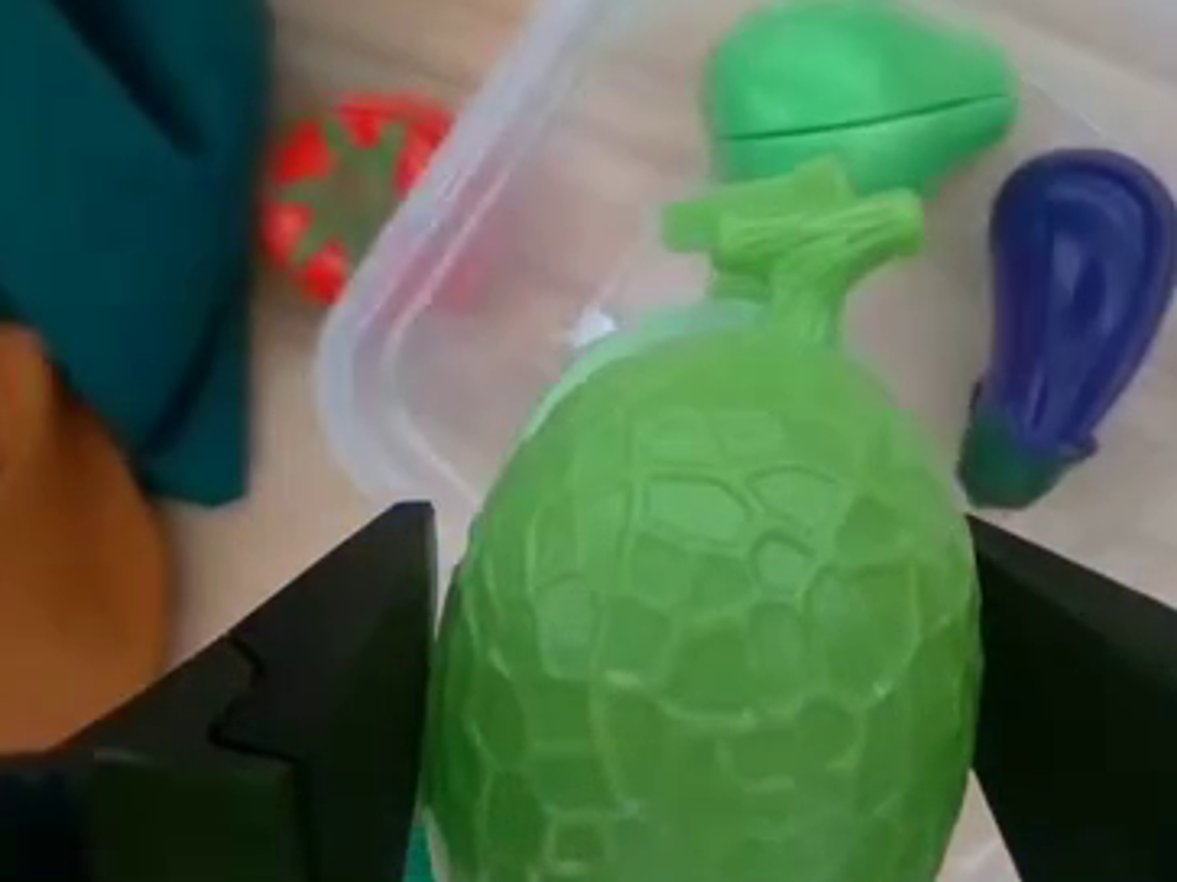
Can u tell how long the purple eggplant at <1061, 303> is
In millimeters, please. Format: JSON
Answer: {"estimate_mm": 63}
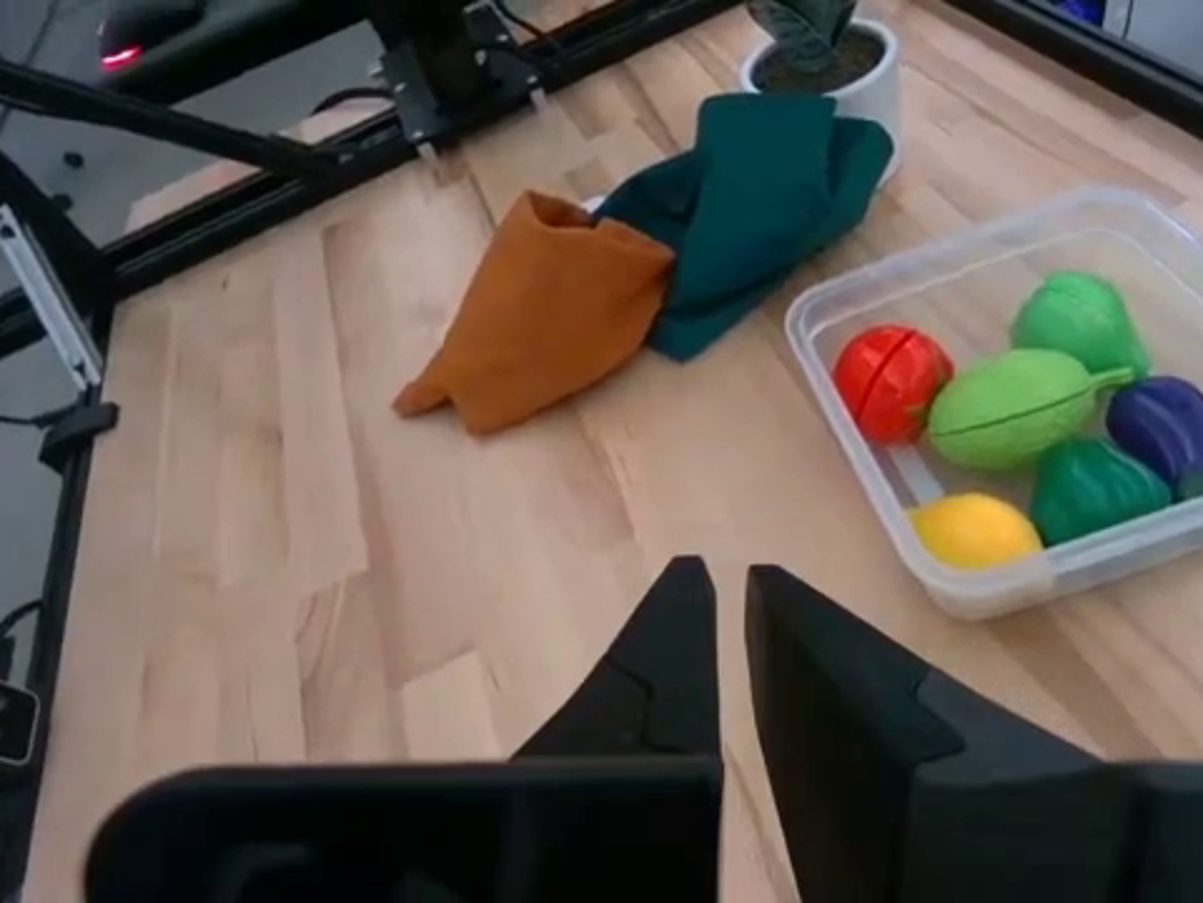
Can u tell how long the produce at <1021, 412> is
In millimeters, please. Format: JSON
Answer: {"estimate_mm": 68}
